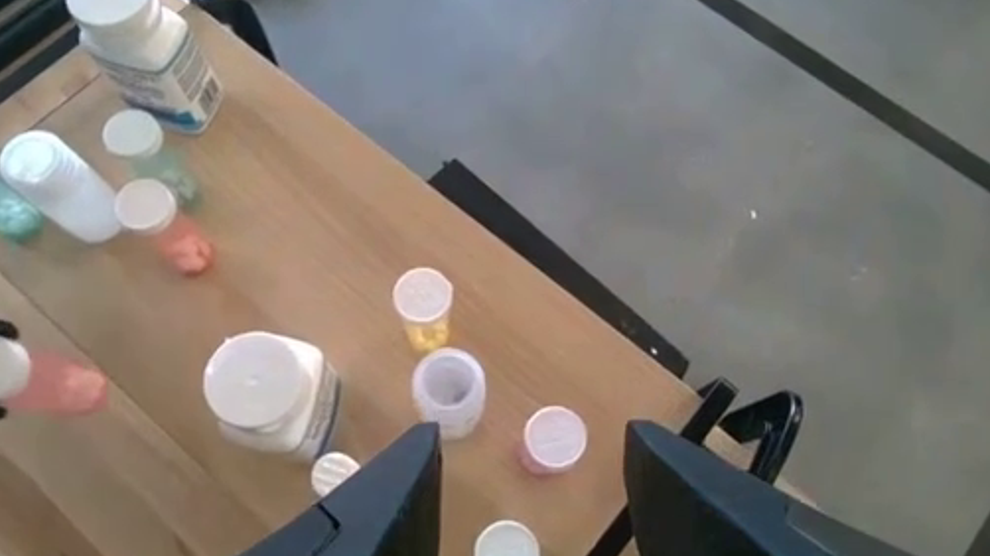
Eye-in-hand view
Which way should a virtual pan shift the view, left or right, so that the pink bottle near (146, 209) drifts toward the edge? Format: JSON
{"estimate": "right"}
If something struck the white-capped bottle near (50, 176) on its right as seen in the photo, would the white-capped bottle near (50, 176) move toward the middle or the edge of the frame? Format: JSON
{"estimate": "the edge"}
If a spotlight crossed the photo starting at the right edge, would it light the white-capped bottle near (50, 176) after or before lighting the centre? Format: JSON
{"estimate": "after"}
